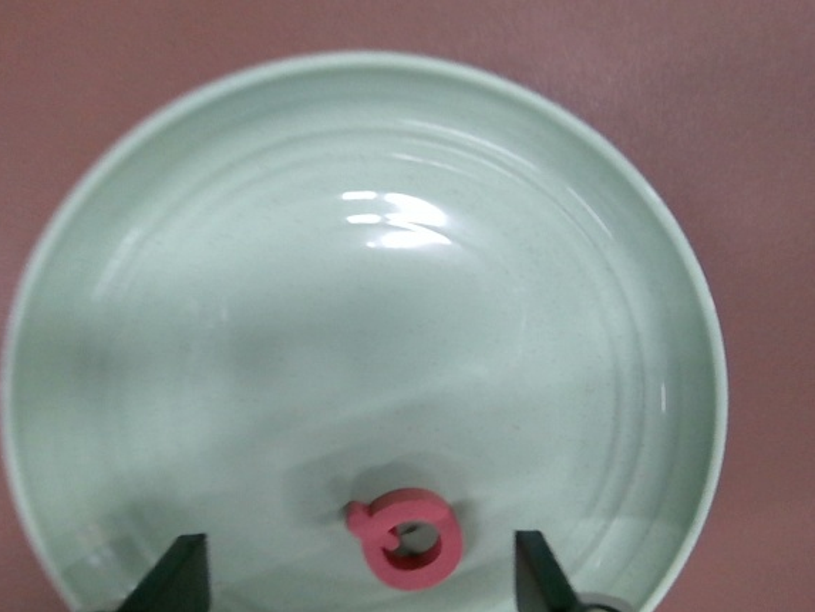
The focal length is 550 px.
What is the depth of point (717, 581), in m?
0.187
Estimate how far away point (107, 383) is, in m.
0.164
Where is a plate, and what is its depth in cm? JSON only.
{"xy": [224, 285], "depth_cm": 16.2}
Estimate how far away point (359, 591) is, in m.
0.181
